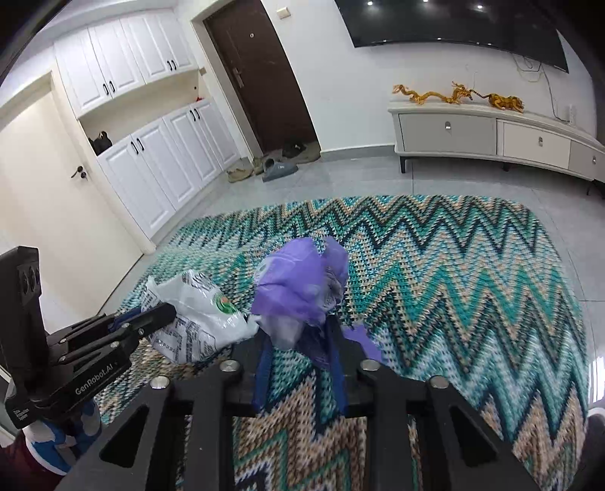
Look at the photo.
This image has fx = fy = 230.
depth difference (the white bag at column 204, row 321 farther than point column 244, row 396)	89 mm
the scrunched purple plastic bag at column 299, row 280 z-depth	99 mm
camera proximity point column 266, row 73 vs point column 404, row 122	point column 404, row 122
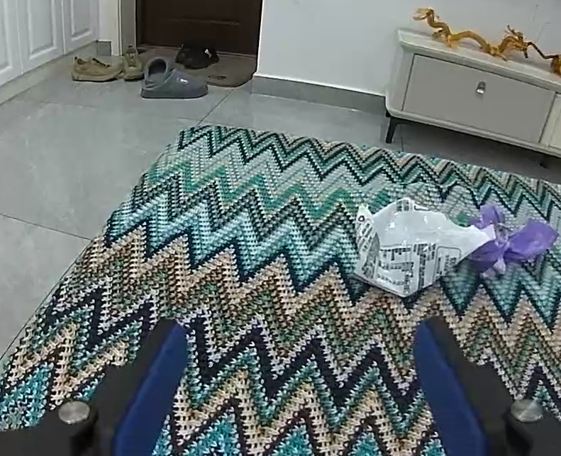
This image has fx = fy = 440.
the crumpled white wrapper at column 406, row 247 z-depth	330 mm
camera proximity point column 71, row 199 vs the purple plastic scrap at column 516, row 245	the purple plastic scrap at column 516, row 245
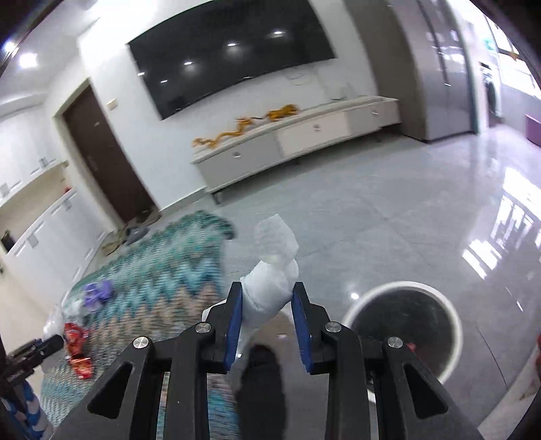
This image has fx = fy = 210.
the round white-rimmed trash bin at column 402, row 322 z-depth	389 mm
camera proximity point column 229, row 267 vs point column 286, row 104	point column 229, row 267
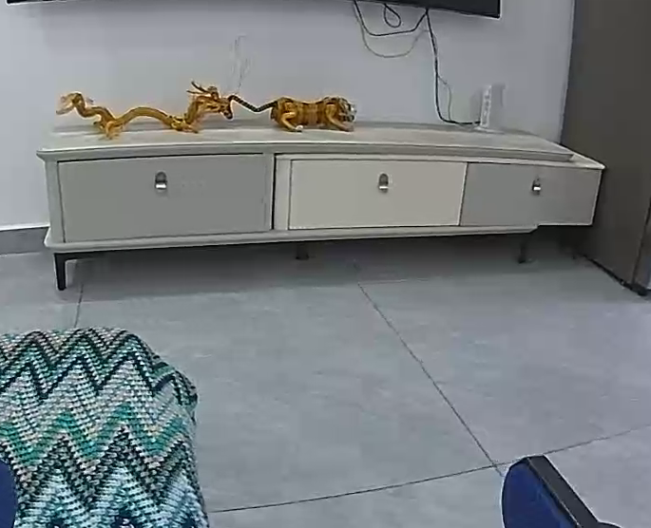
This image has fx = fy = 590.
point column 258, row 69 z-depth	1746 mm
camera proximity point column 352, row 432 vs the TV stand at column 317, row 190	point column 352, row 432
